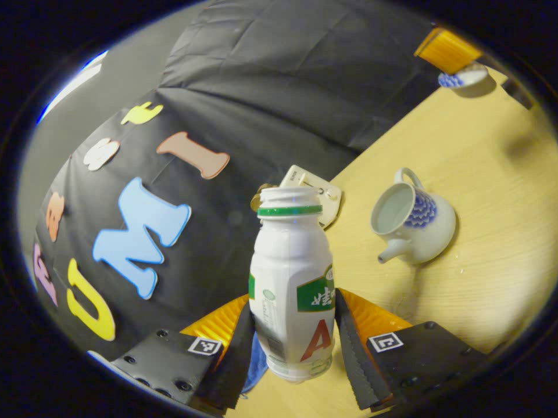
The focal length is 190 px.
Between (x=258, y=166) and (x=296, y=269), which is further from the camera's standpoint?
(x=258, y=166)

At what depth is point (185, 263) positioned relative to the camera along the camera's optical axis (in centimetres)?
49.3

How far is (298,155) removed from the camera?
75.9cm

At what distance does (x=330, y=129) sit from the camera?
700mm

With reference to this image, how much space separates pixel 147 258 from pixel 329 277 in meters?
0.579

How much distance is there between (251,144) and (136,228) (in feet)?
1.888

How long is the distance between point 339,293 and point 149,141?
88.5 cm

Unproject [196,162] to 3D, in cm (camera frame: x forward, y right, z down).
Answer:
(64.7, -31.8, -20.1)

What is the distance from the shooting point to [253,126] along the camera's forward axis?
2.454ft

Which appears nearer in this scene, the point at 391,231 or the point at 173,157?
the point at 391,231

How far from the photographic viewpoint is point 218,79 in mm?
666

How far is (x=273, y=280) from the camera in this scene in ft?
0.302

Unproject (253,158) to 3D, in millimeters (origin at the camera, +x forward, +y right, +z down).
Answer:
(724, -104, -227)

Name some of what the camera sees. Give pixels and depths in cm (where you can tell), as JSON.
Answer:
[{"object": "teapot lid", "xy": [462, 78]}, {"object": "blue coaster", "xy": [256, 360]}, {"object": "white water bottle", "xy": [290, 273]}, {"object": "white teapot", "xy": [414, 223], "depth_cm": 12.5}]

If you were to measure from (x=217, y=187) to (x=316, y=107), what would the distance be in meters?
0.525

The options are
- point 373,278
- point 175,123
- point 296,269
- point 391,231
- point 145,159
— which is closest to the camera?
point 296,269

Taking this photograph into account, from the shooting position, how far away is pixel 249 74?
23.94 inches

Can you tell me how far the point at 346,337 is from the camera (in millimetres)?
72
